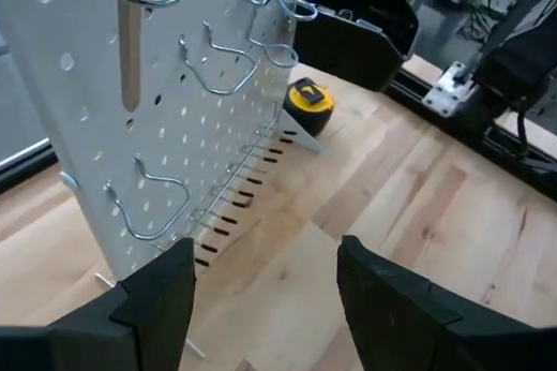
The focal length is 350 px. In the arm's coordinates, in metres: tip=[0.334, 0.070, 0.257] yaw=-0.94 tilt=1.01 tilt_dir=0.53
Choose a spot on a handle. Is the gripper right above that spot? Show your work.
Handle: at (107, 188)
Where the gripper would land: below the image
Error right in the image ≈ -0.076 m
Error up in the image ≈ 0.079 m
Image right, in the arm's axes = (cos(yaw), sin(yaw)) = (cos(-0.94), sin(-0.94)) = (0.590, -0.808)
Image up, in the arm's axes = (-sin(yaw), cos(yaw)) = (0.808, 0.590)
Move = error right × image right + error up × image up = -0.076 × (0.590, -0.808) + 0.079 × (0.808, 0.590) = (0.019, 0.108) m
Target = tip + move = (0.334, 0.070) + (0.019, 0.108) = (0.353, 0.178) m
Distance to move = √(0.019² + 0.108²) = 0.110 m
Lined up (within 0.02 m)? 0.110 ≥ 0.02, so no
